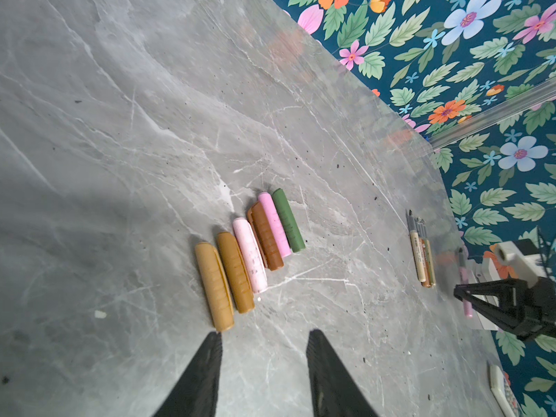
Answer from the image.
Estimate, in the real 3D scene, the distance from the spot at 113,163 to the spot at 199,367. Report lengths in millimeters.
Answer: Approximately 138 millimeters.
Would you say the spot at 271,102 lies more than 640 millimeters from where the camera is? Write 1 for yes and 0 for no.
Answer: 0
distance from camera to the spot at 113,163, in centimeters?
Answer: It's about 14.9 centimeters away.
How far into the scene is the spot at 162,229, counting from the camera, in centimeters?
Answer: 15.8 centimeters from the camera.
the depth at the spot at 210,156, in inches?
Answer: Around 7.9 inches.
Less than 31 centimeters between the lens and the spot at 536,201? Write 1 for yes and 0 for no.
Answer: 0
